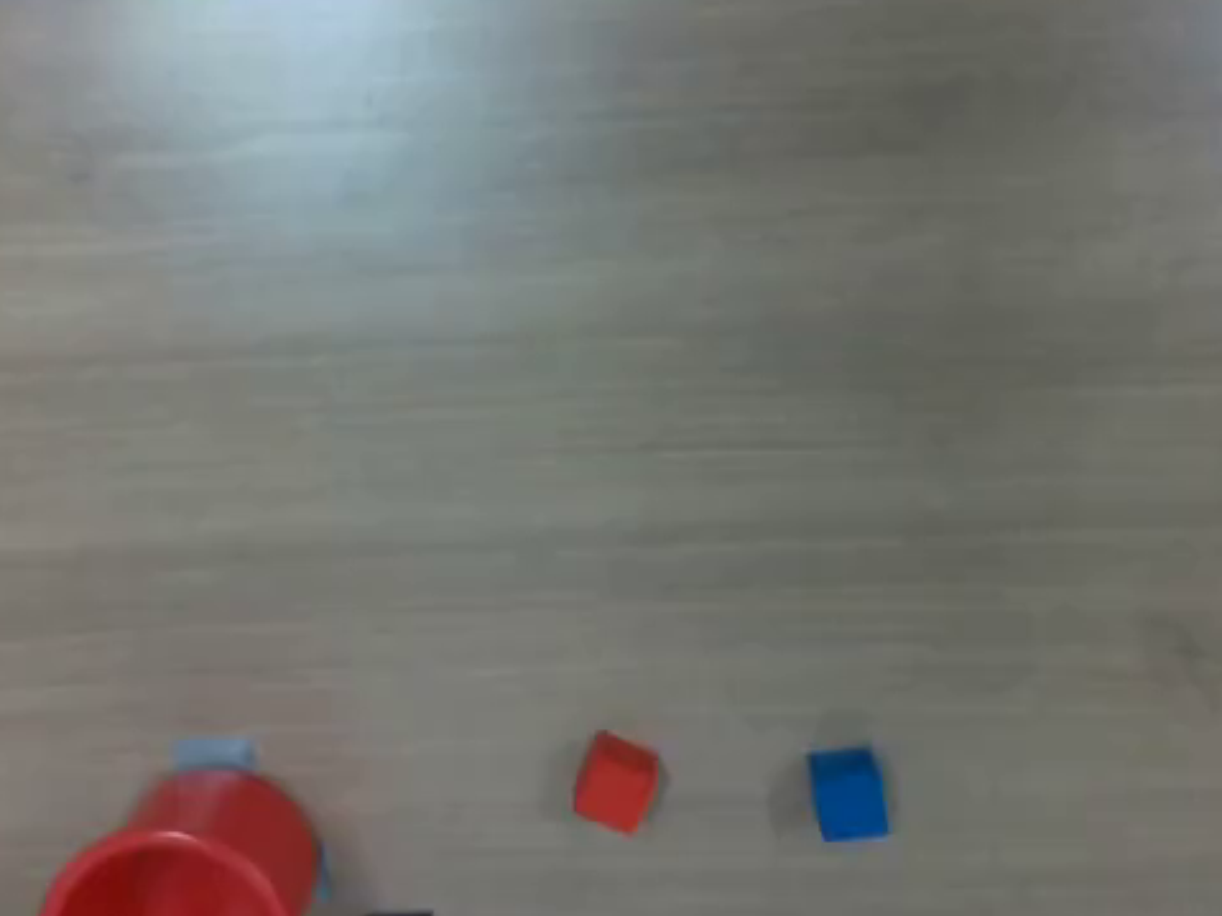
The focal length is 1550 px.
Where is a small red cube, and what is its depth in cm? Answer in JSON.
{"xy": [616, 789], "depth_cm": 59.3}
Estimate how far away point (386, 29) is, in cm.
56.5
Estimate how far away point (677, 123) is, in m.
0.566
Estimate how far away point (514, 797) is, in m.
0.625
